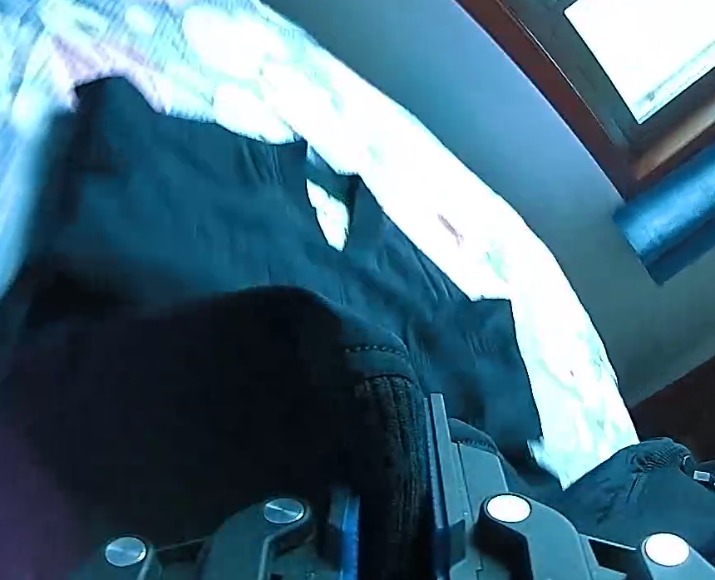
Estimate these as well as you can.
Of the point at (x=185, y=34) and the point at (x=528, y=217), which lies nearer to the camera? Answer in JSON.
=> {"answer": "point at (x=185, y=34)"}
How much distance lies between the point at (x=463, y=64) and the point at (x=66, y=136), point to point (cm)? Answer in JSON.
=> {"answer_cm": 83.9}
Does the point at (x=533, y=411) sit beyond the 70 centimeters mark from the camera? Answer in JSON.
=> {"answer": false}
